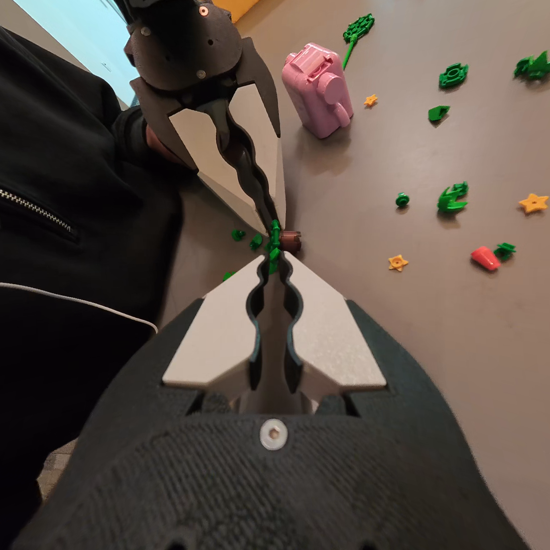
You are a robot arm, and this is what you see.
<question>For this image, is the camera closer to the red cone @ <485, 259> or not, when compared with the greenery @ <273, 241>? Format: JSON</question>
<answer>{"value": true}</answer>
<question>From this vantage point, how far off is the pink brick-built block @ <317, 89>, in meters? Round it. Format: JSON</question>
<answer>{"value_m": 0.17}</answer>
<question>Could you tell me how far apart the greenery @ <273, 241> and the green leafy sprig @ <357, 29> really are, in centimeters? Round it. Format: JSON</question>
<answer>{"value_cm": 24}</answer>
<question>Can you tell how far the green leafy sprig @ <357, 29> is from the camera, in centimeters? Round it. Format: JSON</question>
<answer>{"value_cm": 23}</answer>
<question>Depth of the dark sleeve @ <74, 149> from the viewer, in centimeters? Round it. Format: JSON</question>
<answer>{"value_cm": 23}</answer>
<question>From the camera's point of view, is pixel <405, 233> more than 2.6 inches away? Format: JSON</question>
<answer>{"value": true}</answer>
